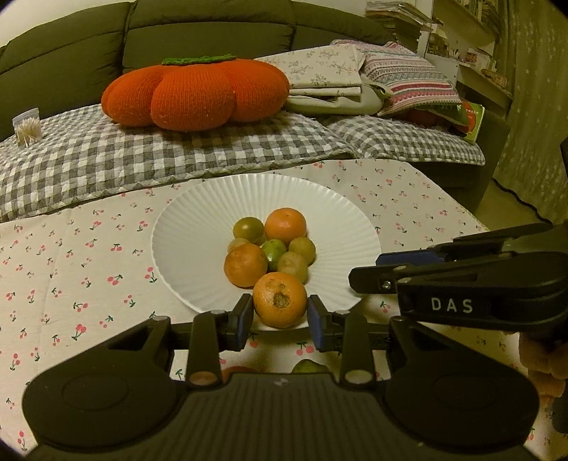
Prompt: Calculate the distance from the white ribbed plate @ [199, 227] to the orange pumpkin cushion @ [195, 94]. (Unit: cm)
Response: Best guess: 20.7 cm.

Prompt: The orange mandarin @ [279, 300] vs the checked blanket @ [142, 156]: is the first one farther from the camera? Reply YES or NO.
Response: NO

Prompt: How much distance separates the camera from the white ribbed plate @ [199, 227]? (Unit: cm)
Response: Looks like 25.8 cm.

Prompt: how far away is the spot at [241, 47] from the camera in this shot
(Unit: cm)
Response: Somewhere near 69.9 cm.

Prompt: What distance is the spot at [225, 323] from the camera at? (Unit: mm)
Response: About 108 mm.

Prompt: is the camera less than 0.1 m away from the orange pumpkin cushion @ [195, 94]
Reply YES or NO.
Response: NO

